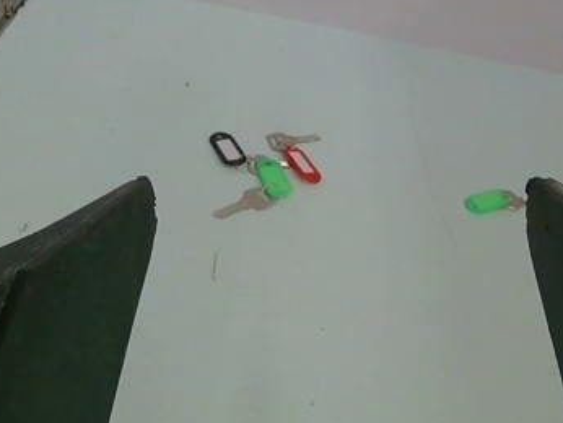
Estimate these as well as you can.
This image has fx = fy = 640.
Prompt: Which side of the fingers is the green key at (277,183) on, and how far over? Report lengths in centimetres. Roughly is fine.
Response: 6 cm left.

